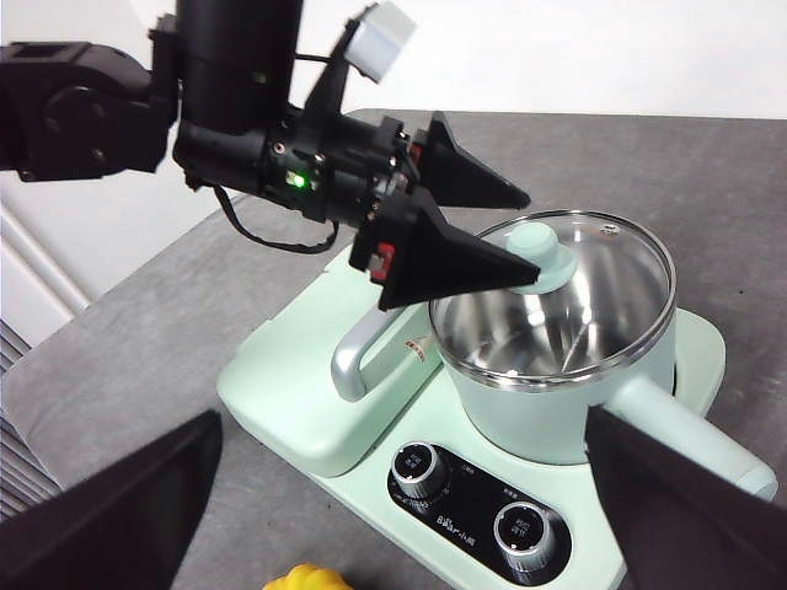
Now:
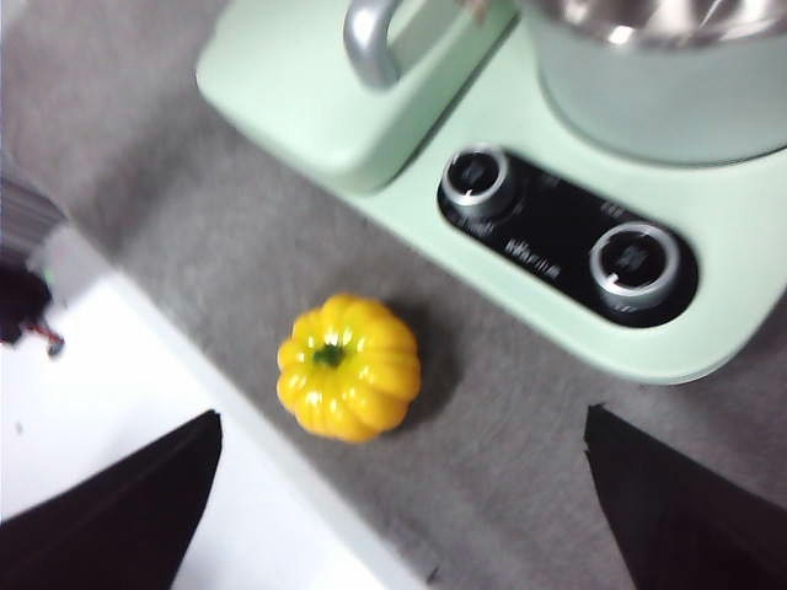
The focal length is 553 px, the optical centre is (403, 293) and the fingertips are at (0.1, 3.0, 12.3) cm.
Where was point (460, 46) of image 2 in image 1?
[408, 375]
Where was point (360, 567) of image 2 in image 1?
out of view
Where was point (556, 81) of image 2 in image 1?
[467, 402]
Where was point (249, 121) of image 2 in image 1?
[252, 417]
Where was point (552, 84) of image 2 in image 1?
[465, 404]
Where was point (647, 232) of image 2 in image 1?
[527, 507]
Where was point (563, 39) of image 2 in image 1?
[467, 379]
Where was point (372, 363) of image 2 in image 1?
out of view
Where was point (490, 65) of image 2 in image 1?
[427, 388]
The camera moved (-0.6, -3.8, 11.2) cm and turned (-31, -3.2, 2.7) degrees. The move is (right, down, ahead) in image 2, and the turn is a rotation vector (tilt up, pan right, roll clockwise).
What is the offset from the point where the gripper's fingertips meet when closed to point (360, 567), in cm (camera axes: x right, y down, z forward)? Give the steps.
Match in image 1: out of view, so can't triangulate
Estimated depth: about 30.8 cm
Right of the camera = (x - centre x) * depth / focal length = (360 - 403) * 30.8 / 553 = -2.4 cm
Down from the camera = (y - centre y) * depth / focal length = (567 - 293) * 30.8 / 553 = 15.3 cm
From the fingertips = (right, down, depth) - fingertips = (-2.4, 15.3, 30.8) - (0.1, 3.0, 12.3) = (-2.5, 12.3, 18.5) cm
Between the fingers? no
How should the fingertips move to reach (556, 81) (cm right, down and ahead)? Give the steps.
Match in image 1: (467, 402)
Lens distortion: small
Corrected for the turn = (467, 402) rotated by (31, 3.2, -2.7) degrees = (501, 89)
Parallax in x = 501 - 556 = -55 px
Pixels from centre = 501 - 403 = 98 px
Depth = (focal length * move right - pixels from centre * move ahead) / parallax = (553 * (-0.6) - 98 * 11.2) / (-55) = (-331.8 - 1097.6) / (-55) = -1429.4 / (-55) = 26.0 cm
Right of the camera = (x - centre x) * depth / focal length = (556 - 403) * 26.0 / 553 = 7.2 cm
Down from the camera = (y - centre y) * depth / focal length = (81 - 293) * 26.0 / 553 = -10.0 cm
From the fingertips = (right, down, depth) - fingertips = (7.2, -10.0, 26.0) - (0.1, 3.0, 12.3) = (7.1, -13.0, 13.7) cm
Between the fingers? no
